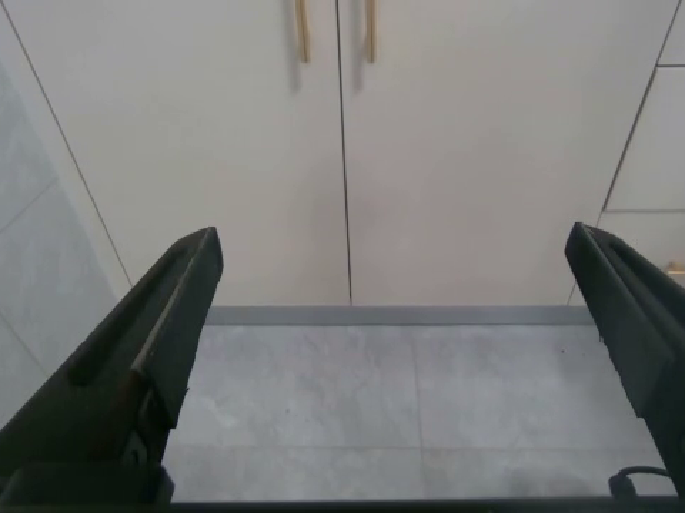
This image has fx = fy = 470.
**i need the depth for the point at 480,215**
Around 77.1 cm.

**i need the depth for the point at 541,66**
Around 60.9 cm.

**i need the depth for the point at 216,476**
Around 79.0 cm.

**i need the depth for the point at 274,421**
Around 86.9 cm.

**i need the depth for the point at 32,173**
Around 68.6 cm.

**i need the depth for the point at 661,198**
Around 73.2 cm.

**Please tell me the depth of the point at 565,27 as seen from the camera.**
Around 57.6 cm.

